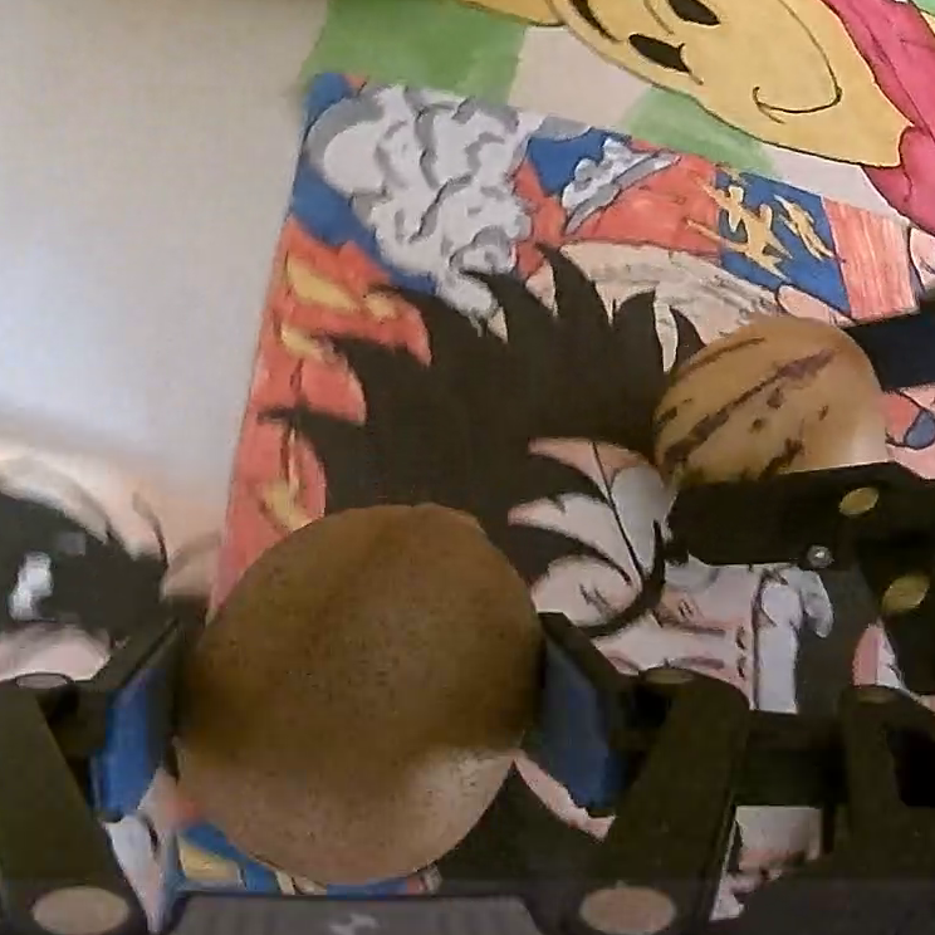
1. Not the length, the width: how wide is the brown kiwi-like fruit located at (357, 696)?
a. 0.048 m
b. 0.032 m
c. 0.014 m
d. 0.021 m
a
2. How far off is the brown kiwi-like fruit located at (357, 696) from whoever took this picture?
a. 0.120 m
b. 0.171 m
a
